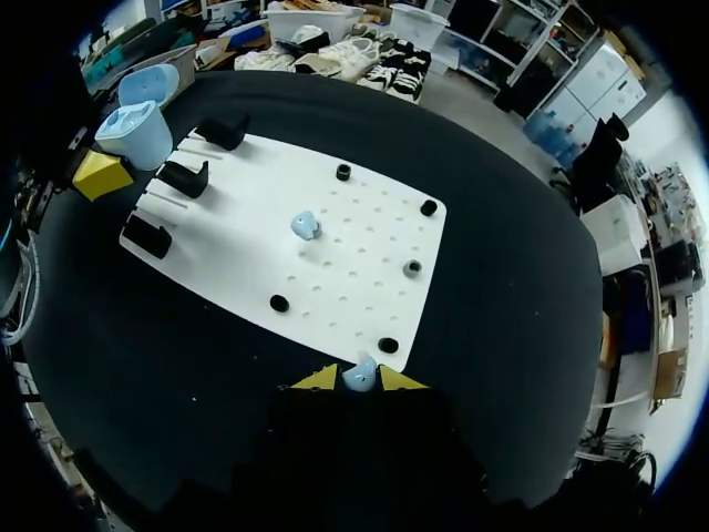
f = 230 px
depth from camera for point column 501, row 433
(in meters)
The depth is 0.167 meters.
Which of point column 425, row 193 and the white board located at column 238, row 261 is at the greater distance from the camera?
Point column 425, row 193 is further.
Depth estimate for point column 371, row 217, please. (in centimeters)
18.7 centimeters.
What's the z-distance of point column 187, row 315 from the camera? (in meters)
0.149 meters.
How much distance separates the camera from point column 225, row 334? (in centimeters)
Somewhere near 15.2 centimeters.
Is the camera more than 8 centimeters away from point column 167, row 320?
Yep.
